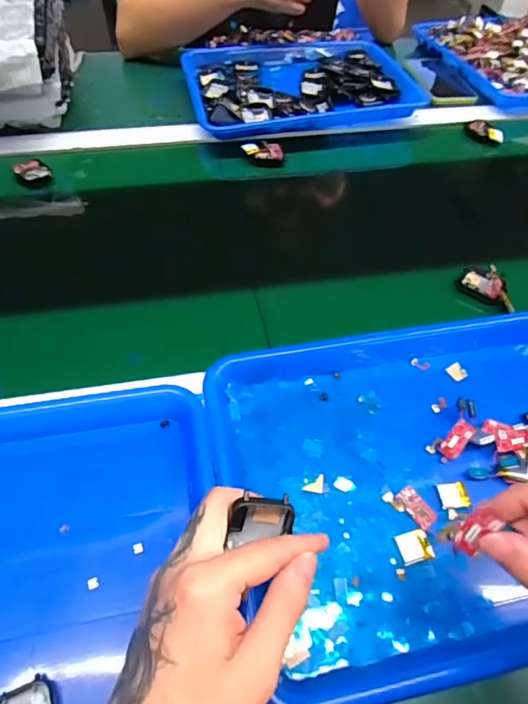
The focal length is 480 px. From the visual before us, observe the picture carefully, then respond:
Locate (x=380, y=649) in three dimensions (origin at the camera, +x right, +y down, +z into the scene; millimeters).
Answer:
(72, 185, 297)

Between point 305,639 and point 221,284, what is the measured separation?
0.852 metres

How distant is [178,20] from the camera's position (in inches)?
29.58

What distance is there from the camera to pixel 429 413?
40.0 centimetres

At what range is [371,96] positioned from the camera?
691mm

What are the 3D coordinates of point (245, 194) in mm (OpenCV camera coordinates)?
(-38, -335, 1015)

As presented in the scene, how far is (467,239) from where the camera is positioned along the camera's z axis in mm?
1550

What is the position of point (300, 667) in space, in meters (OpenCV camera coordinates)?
(0.022, 0.192, 0.289)

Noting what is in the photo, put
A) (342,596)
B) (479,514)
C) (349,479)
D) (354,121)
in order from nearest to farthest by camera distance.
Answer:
(479,514), (342,596), (349,479), (354,121)

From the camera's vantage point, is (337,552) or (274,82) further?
(274,82)

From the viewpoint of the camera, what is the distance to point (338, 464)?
0.366 meters

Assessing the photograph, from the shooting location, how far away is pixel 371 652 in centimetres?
29.6

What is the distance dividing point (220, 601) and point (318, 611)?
0.394ft

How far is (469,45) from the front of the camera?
32.52 inches

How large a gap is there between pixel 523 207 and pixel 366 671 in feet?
4.617

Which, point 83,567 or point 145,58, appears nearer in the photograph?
point 83,567

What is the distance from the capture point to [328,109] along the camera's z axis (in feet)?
2.186

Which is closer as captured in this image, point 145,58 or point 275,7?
point 275,7

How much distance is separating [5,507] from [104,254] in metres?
0.590

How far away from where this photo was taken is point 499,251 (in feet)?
4.844

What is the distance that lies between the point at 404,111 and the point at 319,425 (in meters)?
0.506

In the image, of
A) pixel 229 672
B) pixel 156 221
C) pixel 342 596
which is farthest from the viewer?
pixel 156 221

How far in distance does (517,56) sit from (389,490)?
2.671ft
